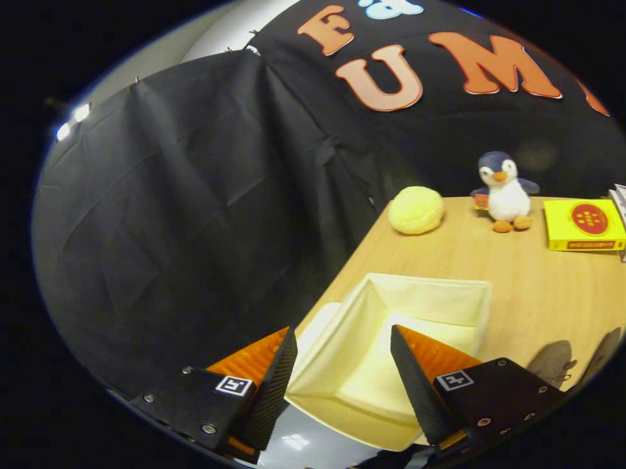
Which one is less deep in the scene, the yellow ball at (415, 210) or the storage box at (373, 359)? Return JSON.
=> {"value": "storage box"}
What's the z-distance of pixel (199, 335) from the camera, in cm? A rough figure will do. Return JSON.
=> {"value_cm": 65}
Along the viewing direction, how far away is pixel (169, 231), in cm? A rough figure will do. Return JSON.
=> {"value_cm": 63}
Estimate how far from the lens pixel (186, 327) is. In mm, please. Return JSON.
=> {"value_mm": 623}
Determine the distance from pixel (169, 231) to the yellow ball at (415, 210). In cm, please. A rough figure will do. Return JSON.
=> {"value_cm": 79}
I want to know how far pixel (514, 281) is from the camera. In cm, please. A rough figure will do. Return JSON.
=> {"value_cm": 28}
